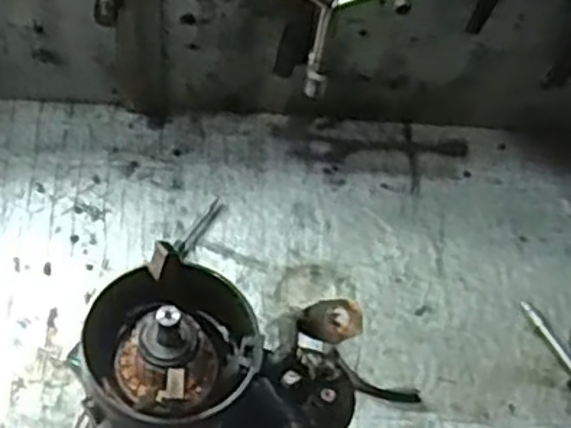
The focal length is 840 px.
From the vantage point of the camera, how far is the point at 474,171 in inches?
31.60

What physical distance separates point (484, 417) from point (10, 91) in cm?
51.0

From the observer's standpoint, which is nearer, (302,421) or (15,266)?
(302,421)

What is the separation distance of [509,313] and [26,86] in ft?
1.557

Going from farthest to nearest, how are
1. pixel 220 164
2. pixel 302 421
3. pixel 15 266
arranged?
1. pixel 220 164
2. pixel 15 266
3. pixel 302 421

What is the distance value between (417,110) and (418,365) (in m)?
0.254

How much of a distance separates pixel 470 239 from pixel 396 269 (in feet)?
0.253

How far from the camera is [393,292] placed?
0.712m

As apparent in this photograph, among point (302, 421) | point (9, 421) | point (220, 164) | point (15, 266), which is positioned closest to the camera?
point (302, 421)

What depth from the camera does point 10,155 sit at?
0.740 meters

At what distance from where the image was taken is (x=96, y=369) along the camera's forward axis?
13.52 inches

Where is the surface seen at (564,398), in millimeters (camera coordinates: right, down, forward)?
(221, 147, 679)

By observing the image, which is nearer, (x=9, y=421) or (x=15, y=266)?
(x=9, y=421)

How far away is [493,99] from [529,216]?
111mm

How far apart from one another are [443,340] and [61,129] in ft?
1.270

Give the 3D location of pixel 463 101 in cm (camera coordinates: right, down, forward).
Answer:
(16.1, -10.1, 79.8)

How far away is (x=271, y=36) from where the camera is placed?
28.63 inches

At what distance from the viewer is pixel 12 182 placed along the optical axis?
72.3 cm

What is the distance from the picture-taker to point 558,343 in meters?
0.697

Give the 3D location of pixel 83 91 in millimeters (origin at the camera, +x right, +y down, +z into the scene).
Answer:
(-189, -113, 778)

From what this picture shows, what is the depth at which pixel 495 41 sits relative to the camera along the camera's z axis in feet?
2.441

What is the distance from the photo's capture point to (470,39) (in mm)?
743

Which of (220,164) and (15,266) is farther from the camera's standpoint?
(220,164)
